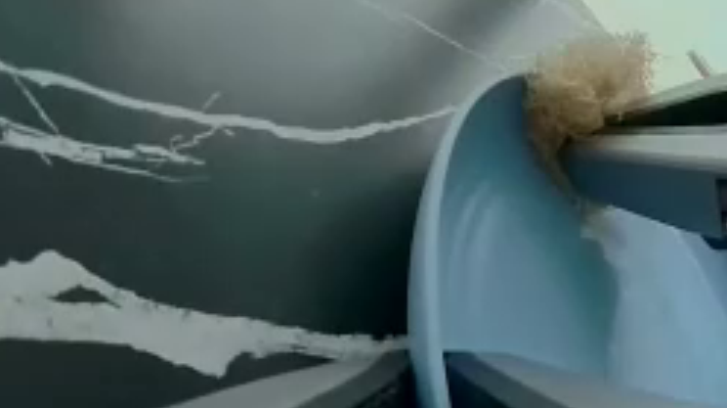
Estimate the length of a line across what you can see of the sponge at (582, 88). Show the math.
Actual size ≈ 3.8 cm
Opposite edges: (552, 54), (609, 118)
Size in pixels = √((609 − 552)² + (118 − 54)²) = 86 px
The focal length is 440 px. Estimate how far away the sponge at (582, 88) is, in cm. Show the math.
Depth = focal length × actual size / size in pixels = 440 × 3.8 / 86 = 19.4 cm
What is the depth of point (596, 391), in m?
0.08
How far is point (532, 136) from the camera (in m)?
0.19
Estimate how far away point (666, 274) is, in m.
0.21
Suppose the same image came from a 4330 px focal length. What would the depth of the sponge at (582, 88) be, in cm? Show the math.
Depth = focal length × actual size / size in pixels = 4330 × 3.8 / 86 = 191.3 cm
